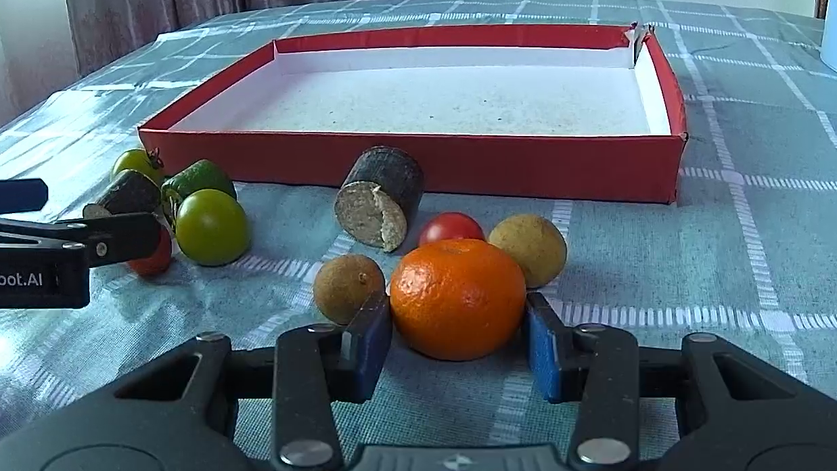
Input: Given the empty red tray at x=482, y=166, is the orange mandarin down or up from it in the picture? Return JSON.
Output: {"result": "down"}
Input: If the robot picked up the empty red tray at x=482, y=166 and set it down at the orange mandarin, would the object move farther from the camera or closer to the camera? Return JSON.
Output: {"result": "closer"}
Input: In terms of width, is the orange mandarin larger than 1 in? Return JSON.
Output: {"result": true}
